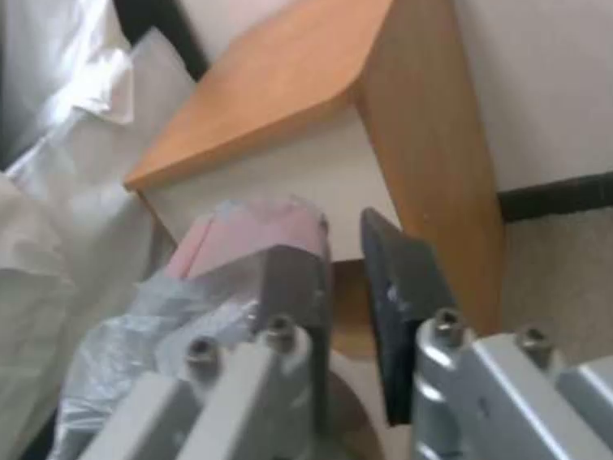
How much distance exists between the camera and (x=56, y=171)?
57.8 cm

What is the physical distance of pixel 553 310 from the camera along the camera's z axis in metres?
0.622

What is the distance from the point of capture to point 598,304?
58.9 cm

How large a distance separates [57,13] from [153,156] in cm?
27.6

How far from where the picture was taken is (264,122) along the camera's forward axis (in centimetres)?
39.7

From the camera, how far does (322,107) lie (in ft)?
1.158

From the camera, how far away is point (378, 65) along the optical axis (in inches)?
14.75

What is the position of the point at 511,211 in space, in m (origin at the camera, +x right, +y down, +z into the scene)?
(0.393, -0.027, 0.750)

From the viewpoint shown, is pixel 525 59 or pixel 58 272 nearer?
pixel 58 272

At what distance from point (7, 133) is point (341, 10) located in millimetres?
582

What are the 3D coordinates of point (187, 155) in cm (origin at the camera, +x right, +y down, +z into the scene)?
(-14.5, -6.8, 47.8)

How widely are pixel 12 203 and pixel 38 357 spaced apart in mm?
147

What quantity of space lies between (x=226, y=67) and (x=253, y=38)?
0.063 metres

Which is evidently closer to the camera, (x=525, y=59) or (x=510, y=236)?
(x=525, y=59)

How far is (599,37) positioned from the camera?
54.2 centimetres

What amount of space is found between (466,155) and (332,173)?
28.1 cm

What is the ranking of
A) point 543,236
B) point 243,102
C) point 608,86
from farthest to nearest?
point 543,236, point 608,86, point 243,102

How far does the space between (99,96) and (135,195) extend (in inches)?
5.08

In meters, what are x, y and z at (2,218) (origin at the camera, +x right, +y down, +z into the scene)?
(-0.348, -0.010, 0.447)

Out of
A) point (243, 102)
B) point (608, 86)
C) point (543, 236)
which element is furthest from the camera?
point (543, 236)

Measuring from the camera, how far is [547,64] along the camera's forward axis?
0.588 m

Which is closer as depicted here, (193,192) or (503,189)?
(193,192)

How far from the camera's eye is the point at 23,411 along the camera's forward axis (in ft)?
1.523
